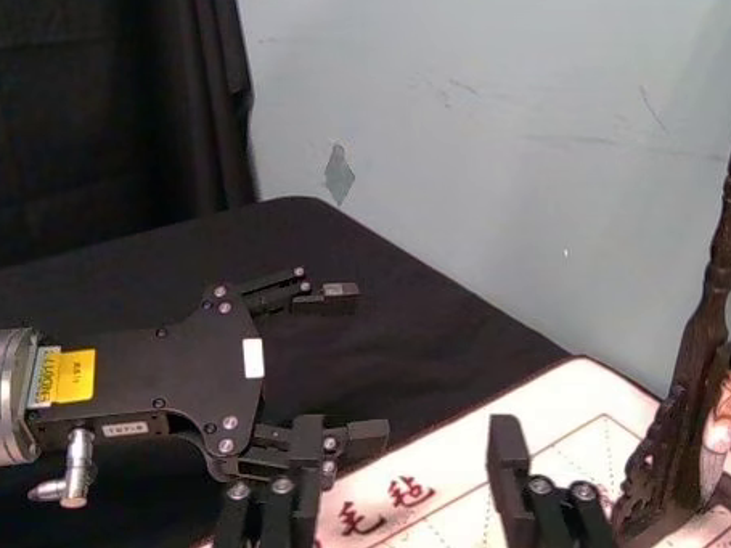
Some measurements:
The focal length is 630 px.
Q1. In terms of distance from the camera, does point [656, 151] exceed the yellow label near [68, 375]? (Y/N)
A1. Y

Q2. Need the farther of point [424, 487] and point [559, 365] from the camera.
A2. point [559, 365]

Q3. From the camera, how far is point [110, 420]?
A3. 0.272 metres

Q4. Guess how far point [614, 359] is from the lens.
A4. 0.466 metres

Q5. Estimate the distance between the camera and point [281, 399].
A5. 0.460 metres

Q6. Determine whether point [69, 360] is positioned at a distance of less than 0.1 metres from the camera. (Y/N)
A6. N

Q7. I need the actual distance from point [281, 399] to the yellow label near [68, 375], not the on-screen one.
A7. 0.203 metres

Q8. How distant is point [614, 359] from point [110, 420]?
A8. 0.351 metres

